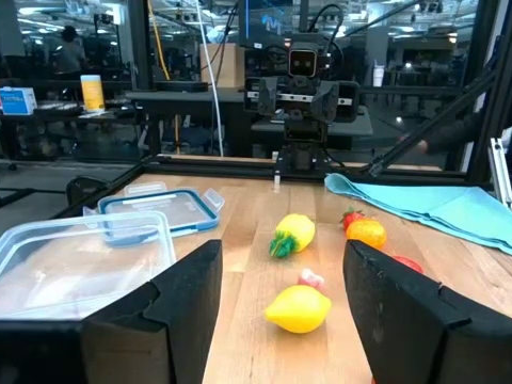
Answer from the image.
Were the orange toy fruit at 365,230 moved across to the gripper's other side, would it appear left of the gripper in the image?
yes
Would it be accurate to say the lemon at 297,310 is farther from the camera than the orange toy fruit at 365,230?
no
